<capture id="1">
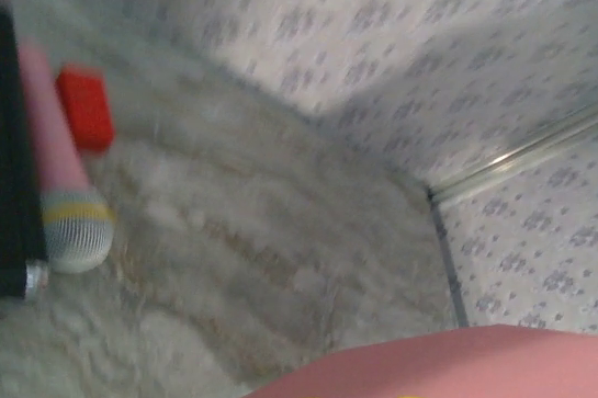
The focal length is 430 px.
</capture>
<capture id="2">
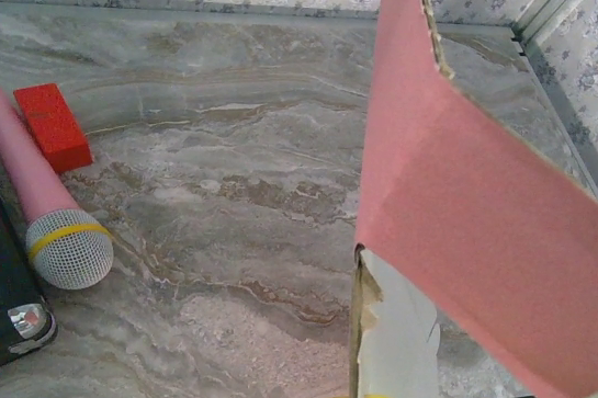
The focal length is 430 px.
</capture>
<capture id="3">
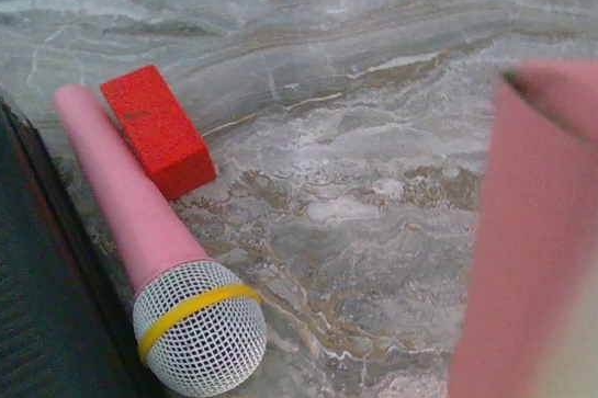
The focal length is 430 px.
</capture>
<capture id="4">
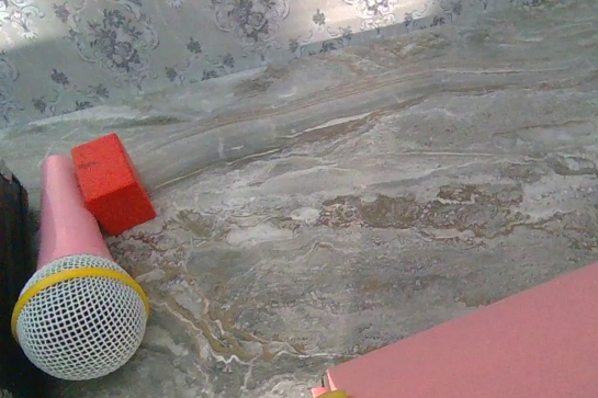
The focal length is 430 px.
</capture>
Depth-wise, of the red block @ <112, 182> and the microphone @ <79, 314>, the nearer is the microphone.
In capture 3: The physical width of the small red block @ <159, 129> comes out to 1.2in.
